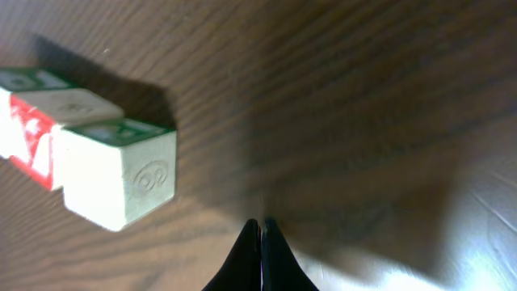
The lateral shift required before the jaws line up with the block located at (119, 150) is 0.04 m left.
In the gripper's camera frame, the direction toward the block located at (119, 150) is up.
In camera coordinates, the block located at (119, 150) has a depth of 0.08 m.
